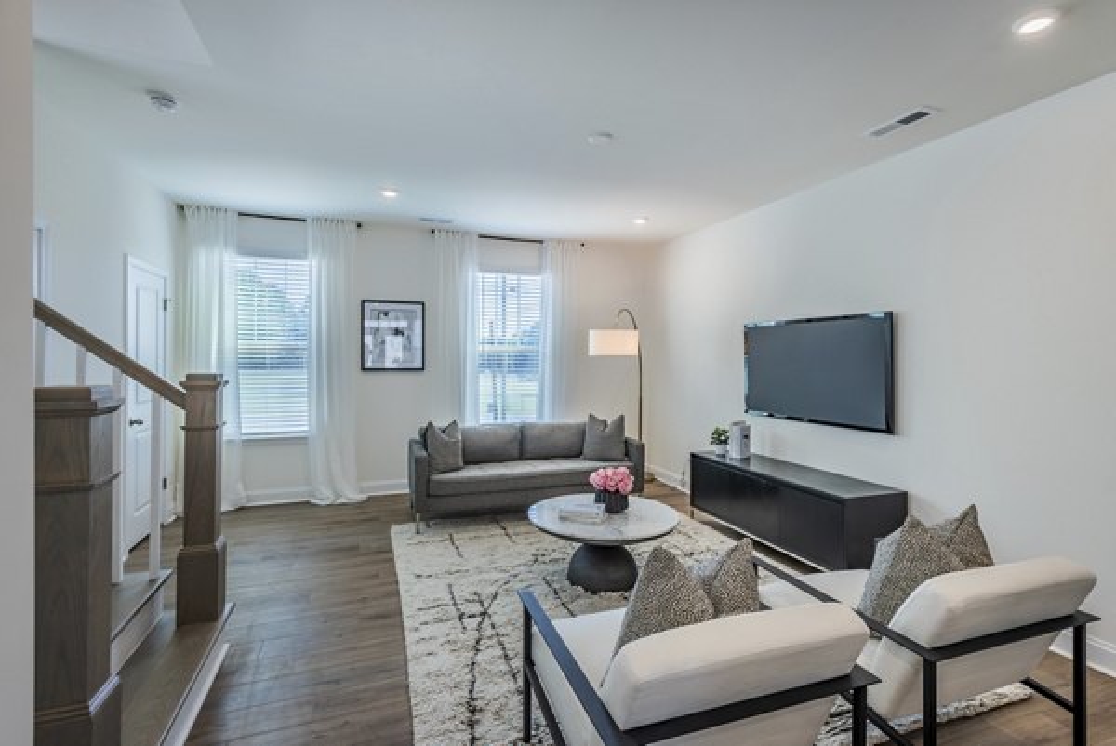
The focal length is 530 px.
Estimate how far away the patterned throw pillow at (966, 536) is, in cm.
198.0
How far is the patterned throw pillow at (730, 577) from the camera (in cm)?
156.2
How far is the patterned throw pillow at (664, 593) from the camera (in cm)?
144.5
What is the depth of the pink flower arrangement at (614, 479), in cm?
340.4
